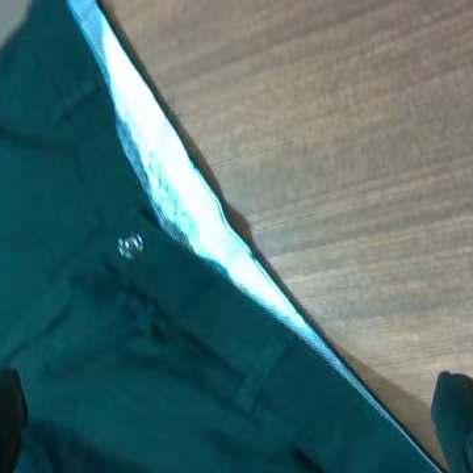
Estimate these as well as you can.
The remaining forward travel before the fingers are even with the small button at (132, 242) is 186 mm.
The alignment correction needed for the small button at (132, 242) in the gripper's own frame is 72 mm to the left and 52 mm down.
